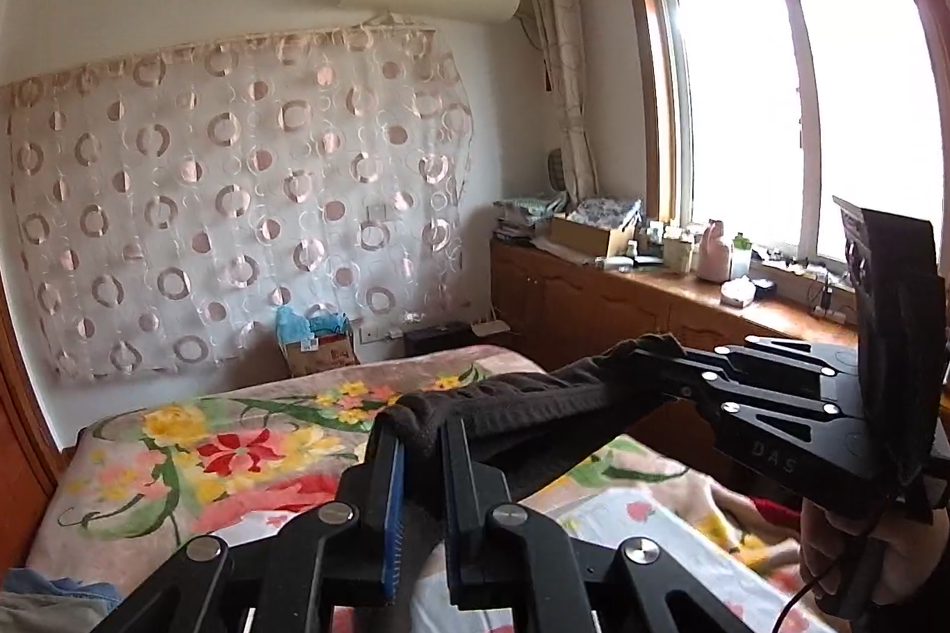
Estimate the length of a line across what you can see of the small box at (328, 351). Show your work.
Real span: about 27.9 cm
Edges: (286, 362), (353, 345)
Span in the image = sqrt((353 - 286)^2 + (362 - 345)^2) = 69 px
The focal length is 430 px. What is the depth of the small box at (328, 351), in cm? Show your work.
Distance = focal length * real span / span in the image = 430 * 27.9 / 69 = 173.9 cm
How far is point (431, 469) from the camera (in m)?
0.12
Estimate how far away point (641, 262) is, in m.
1.49
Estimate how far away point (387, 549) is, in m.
0.07
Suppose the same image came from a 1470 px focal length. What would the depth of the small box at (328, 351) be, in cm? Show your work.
Distance = focal length * real span / span in the image = 1470 * 27.9 / 69 = 594.4 cm
